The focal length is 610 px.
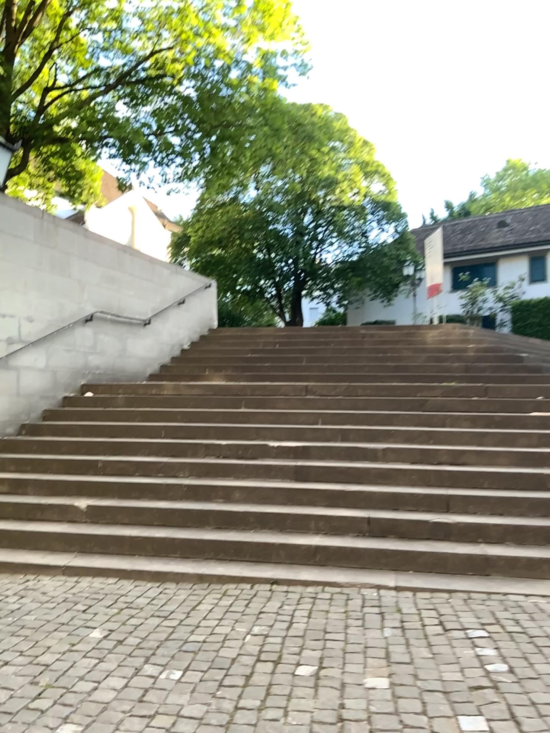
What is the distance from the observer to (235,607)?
12.3ft

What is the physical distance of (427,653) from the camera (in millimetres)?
3064

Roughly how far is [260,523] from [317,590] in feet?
2.98

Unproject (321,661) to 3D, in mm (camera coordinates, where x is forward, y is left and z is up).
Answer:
(2986, -230, -1485)

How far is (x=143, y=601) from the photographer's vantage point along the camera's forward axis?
3.86 metres

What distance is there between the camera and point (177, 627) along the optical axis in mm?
3447

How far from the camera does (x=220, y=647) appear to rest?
3176 mm

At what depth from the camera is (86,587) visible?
13.6 ft

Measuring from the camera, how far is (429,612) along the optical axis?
3.59 meters

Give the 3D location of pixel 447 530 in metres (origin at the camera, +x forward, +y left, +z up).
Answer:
(4.47, -1.27, -1.26)

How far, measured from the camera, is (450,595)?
3.86 meters

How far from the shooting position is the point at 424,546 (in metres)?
4.32

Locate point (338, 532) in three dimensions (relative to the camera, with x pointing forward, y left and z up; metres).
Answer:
(4.62, -0.49, -1.32)

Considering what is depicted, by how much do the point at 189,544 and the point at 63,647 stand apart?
5.29 ft
